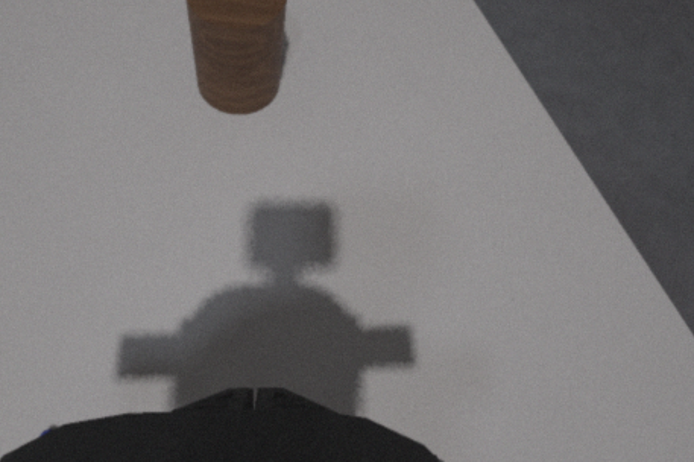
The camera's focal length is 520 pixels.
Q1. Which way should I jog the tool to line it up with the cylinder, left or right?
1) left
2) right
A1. 1) left

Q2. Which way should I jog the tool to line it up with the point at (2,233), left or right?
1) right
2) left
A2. 2) left

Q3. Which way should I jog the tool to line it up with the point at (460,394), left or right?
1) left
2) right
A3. 2) right

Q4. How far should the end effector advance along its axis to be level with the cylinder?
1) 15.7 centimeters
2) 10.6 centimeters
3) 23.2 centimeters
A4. 2) 10.6 centimeters

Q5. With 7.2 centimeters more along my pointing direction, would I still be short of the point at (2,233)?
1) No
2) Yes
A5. 2) Yes

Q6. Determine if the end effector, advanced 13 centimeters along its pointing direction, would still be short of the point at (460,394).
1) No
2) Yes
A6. 1) No

